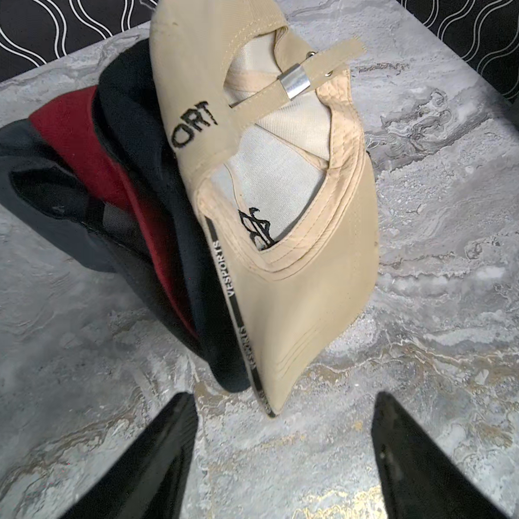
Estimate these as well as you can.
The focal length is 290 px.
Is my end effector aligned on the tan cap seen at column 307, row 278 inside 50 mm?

Yes.

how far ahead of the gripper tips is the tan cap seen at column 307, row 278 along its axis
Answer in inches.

4.6 in forward.

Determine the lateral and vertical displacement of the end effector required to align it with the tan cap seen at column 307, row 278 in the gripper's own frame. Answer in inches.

0.6 in right / 1.1 in down.

